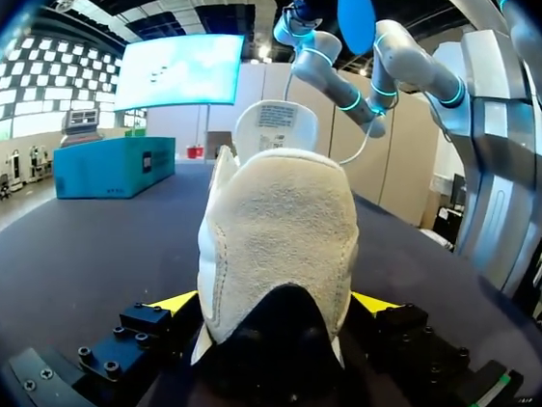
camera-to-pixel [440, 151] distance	2.12 m.
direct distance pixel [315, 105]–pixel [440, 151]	1.96 m.
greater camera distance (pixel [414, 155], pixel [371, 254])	Pixel [414, 155].
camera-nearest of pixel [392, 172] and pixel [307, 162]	Pixel [307, 162].
